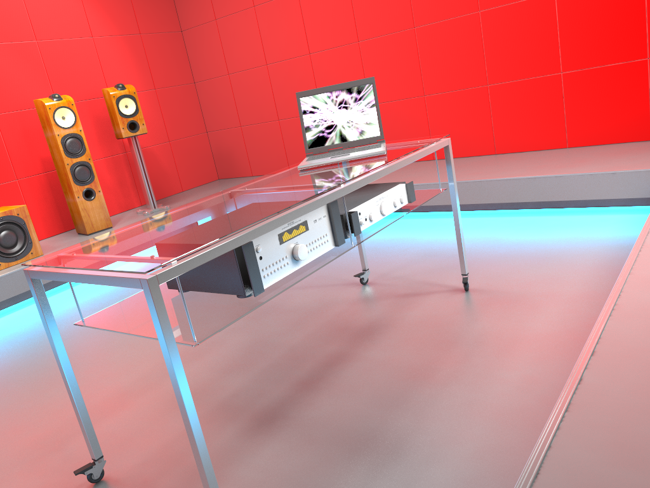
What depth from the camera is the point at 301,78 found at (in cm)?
492

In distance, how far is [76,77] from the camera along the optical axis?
4.71 meters

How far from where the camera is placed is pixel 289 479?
152cm

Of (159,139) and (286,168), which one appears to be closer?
(286,168)

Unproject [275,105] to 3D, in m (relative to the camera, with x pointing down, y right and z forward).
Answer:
(-1.27, -0.45, 5.19)

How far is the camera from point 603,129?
367cm

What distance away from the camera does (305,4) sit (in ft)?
15.3

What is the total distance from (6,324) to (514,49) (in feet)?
12.1

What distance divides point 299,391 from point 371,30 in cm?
330

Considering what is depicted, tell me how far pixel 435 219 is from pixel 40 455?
2.63 m

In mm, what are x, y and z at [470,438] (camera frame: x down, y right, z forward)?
(528, 395, 1532)

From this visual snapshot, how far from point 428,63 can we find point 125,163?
9.16ft

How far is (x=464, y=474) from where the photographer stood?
140 cm

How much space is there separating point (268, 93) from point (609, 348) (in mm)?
4335

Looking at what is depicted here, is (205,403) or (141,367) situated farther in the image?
(141,367)

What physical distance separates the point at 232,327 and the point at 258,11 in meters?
3.37

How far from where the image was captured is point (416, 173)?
407cm

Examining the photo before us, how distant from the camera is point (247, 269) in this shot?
1493 mm

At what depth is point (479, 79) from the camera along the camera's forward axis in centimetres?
403

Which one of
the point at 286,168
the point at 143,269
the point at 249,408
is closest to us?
the point at 143,269

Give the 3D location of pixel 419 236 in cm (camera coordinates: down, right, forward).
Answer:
(-5, 58, 343)

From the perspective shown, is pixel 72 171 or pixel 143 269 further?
pixel 72 171

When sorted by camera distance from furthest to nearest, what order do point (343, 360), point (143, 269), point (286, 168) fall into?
point (286, 168), point (343, 360), point (143, 269)
